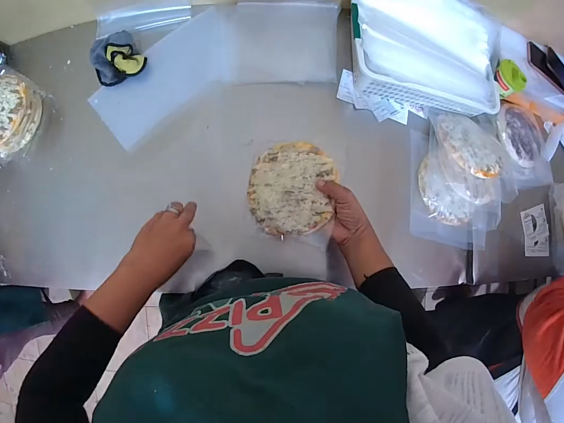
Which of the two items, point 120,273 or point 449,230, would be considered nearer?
point 120,273

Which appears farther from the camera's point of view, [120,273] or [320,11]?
[320,11]

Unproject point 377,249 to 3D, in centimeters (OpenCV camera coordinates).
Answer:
(14.2, 5.5, 47.7)

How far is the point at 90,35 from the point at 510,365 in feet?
3.756

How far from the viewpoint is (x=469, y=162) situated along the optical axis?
0.544 m

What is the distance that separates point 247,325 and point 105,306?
198mm

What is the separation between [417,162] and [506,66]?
30.2 cm

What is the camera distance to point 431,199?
577mm

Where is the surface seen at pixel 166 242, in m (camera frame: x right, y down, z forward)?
(-0.135, 0.036, 0.373)

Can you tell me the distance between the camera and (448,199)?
57.6 centimetres

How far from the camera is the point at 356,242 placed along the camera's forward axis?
1.600ft

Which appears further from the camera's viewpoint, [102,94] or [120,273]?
[102,94]

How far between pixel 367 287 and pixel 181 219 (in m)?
0.271

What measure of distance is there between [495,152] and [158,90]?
2.179 ft

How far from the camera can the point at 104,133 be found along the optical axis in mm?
556

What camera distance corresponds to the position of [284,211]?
1.700ft

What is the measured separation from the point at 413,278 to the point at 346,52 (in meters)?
0.460

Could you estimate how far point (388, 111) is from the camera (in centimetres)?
61.2

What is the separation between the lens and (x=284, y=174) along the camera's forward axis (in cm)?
52.3

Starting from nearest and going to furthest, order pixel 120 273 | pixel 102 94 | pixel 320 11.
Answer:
pixel 120 273 → pixel 102 94 → pixel 320 11

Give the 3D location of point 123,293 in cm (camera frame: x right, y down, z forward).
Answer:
(-18.2, 9.3, 34.2)

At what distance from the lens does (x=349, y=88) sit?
2.001 feet

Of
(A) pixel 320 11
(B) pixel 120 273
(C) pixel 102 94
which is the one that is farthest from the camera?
(A) pixel 320 11
